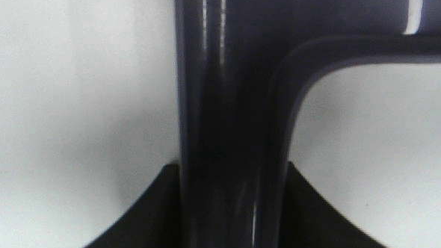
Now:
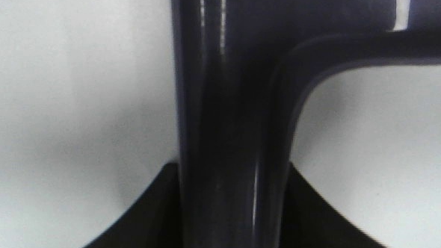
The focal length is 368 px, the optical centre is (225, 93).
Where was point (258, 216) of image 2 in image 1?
moved
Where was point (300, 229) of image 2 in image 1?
on the gripper
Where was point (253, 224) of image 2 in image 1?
moved
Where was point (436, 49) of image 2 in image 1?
out of view
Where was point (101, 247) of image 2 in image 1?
on the gripper
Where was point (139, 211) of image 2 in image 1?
on the gripper
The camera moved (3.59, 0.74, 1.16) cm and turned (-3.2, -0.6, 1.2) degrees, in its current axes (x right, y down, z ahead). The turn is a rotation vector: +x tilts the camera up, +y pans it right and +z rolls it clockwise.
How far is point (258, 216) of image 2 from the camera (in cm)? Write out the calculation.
In image 1: it moved, so can't triangulate
Depth ≈ 13.2 cm
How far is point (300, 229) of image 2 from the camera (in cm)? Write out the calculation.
In image 1: it moves with the camera, so can't triangulate
Depth ≈ 8.6 cm
